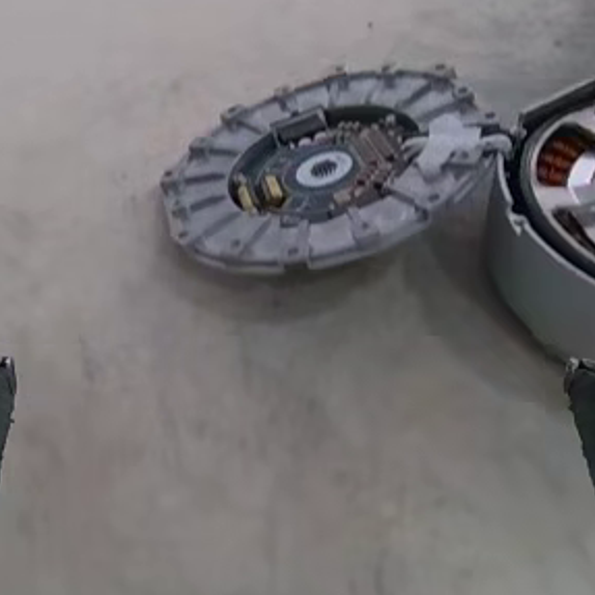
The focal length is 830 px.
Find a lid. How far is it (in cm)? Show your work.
Location: (322, 175)
Opposite edges: (169, 221), (493, 119)
Span in the image = √((493 - 169)² + (221 - 119)²) = 340 px
True span ≈ 8.8 cm
Depth = focal length · true span / span in the image = 830 · 8.8 / 340 = 21.5 cm
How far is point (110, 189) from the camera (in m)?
0.255
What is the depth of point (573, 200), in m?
0.189
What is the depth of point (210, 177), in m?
0.235
